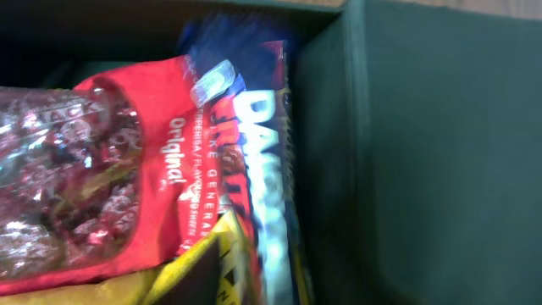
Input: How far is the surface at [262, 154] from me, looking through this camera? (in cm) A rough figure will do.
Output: Approx. 10 cm
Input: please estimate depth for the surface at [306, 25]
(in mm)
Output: Approx. 117 mm
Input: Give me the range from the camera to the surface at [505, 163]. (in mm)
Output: Approx. 133 mm
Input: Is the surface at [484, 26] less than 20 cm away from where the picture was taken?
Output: Yes
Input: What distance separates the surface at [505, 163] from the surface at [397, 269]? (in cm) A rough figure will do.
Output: Approx. 8 cm
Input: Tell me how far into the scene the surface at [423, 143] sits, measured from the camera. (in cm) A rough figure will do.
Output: Approx. 12 cm
